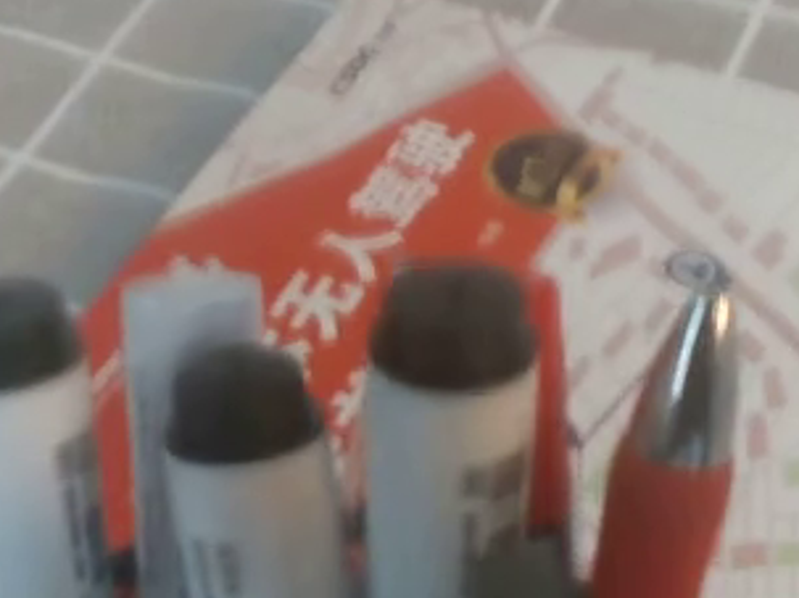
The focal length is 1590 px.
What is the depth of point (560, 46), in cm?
37.6
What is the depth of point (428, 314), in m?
0.148
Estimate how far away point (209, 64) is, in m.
0.406
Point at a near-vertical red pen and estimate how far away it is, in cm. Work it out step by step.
Location: (660, 507)
Edges: (605, 500), (721, 527)
Apparent size = sqrt((721 - 605)**2 + (527 - 500)**2) = 119 px
Actual size ~ 1.1 cm
Depth = focal length * actual size / apparent size = 1590 * 1.1 / 119 = 14.7 cm
